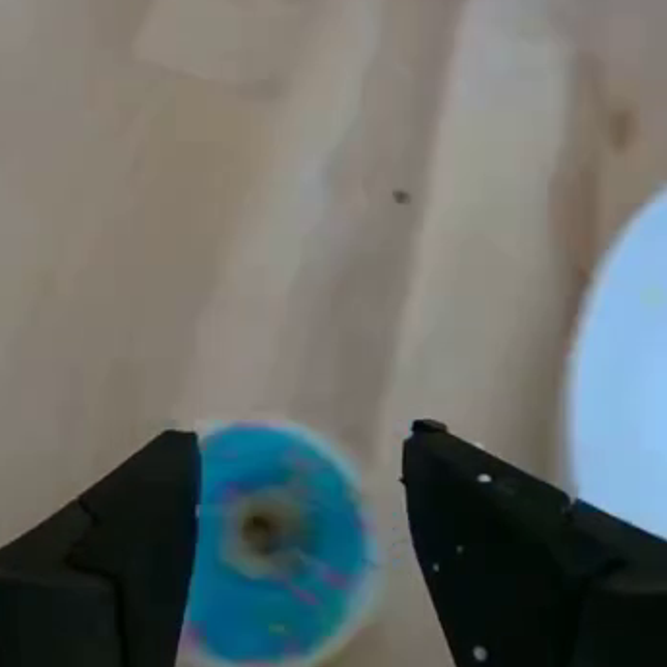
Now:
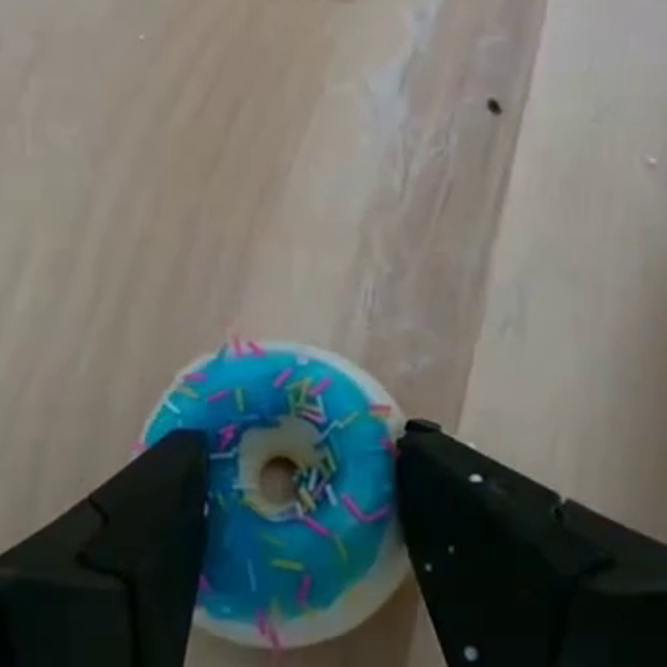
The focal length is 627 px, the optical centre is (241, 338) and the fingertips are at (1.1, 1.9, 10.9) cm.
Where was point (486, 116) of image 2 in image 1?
[394, 206]
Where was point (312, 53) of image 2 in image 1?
[251, 148]
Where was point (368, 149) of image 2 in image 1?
[297, 234]
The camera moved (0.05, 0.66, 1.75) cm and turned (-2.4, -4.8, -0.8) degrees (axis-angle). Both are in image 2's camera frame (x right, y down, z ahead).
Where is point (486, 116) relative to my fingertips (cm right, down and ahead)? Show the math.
Match in image 1: (394, 206)
Lens distortion: small
With the camera's turn undone = (394, 206) rotated by (2.4, 4.8, 0.8) degrees = (455, 177)
Parallax in y = 177 - 116 = 61 px
Pixels from centre = 177 - 338 = -161 px
Depth = (focal length · move down - pixels from centre · move ahead) / parallax = (627 · 0.66 - (-161) · 1.75) / 61 = (413.82 - (-281.75)) / 61 = 695.57 / 61 = 11.4 cm
Right of the camera = (x - centre x) · depth / focal length = (486 - 241) · 11.4 / 627 = 4.5 cm
Down from the camera = (y - centre y) · depth / focal length = (116 - 338) · 11.4 / 627 = -4.0 cm
From the fingertips = (right, down, depth) - fingertips = (4.5, -4.0, 11.4) - (1.1, 1.9, 10.9) = (3.4, -5.9, 0.5) cm
Is that point where the fingertips would close? no
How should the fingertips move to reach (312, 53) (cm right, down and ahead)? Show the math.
Match in image 1: (251, 148)
Lens distortion: small
With the camera's turn undone = (251, 148) rotated by (2.4, 4.8, 0.8) degrees = (307, 118)
Parallax in y = 118 - 53 = 65 px
Pixels from centre = 118 - 338 = -220 px
Depth = (focal length · move down - pixels from centre · move ahead) / parallax = (627 · 0.66 - (-220) · 1.75) / 65 = (413.82 - (-385)) / 65 = 798.82 / 65 = 12.3 cm
Right of the camera = (x - centre x) · depth / focal length = (312 - 241) · 12.3 / 627 = 1.4 cm
Down from the camera = (y - centre y) · depth / focal length = (53 - 338) · 12.3 / 627 = -5.6 cm
From the fingertips = (right, down, depth) - fingertips = (1.4, -5.6, 12.3) - (1.1, 1.9, 10.9) = (0.3, -7.5, 1.4) cm
Is that point where the fingertips would close? no
